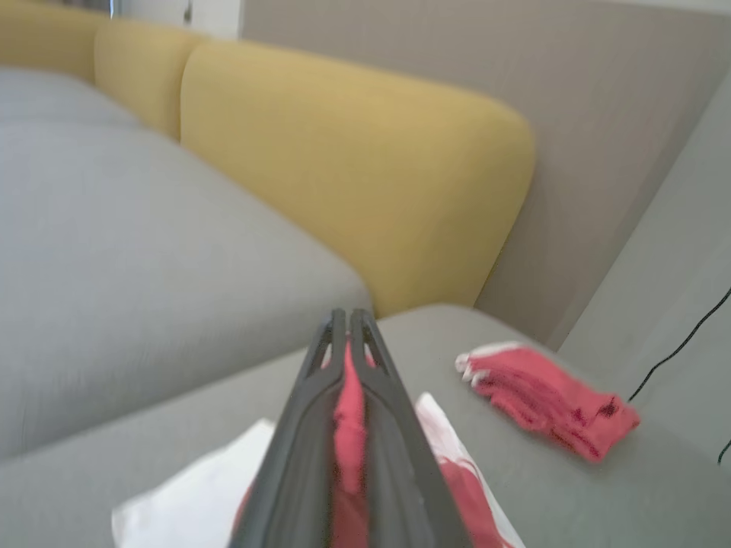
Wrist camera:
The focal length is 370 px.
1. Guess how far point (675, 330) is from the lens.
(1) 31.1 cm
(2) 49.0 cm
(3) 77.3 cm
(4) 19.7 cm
3
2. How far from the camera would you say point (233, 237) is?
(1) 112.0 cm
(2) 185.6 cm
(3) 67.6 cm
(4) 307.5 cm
3
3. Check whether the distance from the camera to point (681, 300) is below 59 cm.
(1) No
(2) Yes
1
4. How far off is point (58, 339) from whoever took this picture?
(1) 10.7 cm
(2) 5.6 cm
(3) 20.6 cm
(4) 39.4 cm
4
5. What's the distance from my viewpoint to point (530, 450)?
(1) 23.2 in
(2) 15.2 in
2
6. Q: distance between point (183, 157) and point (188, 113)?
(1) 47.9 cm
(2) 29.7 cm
2
